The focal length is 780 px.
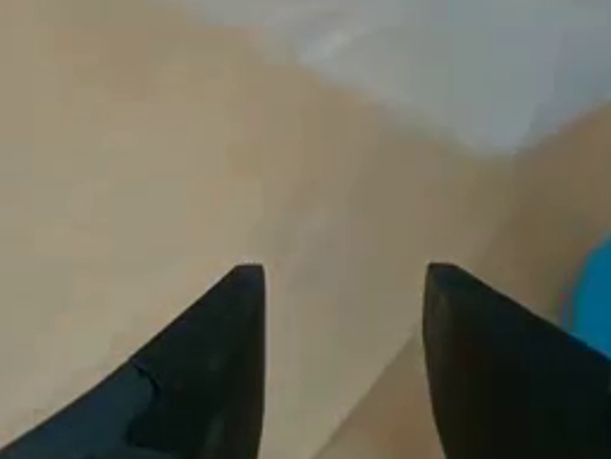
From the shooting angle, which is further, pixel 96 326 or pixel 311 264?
pixel 311 264

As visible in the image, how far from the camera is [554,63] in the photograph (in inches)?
9.80

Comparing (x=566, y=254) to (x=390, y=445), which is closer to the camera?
(x=390, y=445)

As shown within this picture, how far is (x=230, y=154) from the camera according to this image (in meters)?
0.20

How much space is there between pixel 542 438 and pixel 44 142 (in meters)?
0.14

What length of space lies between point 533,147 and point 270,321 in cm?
10.1

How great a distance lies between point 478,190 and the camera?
21.8 centimetres

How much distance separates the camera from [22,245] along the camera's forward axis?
0.557 feet

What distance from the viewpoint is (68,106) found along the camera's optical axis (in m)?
0.19

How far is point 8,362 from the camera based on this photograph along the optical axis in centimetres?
15.9

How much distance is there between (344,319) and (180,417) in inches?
4.90

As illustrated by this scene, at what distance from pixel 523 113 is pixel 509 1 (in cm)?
4.7

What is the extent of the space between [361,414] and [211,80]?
0.306 ft

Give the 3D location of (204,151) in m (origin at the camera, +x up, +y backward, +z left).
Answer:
(0.020, -0.195, 0.026)

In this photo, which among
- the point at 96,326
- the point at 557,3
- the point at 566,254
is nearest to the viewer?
the point at 96,326

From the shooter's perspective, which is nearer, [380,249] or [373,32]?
[380,249]

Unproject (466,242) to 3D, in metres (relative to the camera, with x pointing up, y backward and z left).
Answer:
(-0.003, -0.209, -0.042)

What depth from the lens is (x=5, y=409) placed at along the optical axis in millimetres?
155

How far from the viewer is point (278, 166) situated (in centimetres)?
20.0

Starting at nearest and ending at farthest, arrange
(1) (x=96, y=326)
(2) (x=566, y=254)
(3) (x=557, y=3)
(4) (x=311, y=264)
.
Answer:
(1) (x=96, y=326), (4) (x=311, y=264), (2) (x=566, y=254), (3) (x=557, y=3)

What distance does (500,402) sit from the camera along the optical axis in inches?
3.18

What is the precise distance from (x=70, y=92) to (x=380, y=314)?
0.09 m

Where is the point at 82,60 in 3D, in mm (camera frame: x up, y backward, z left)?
(43, -194, 58)
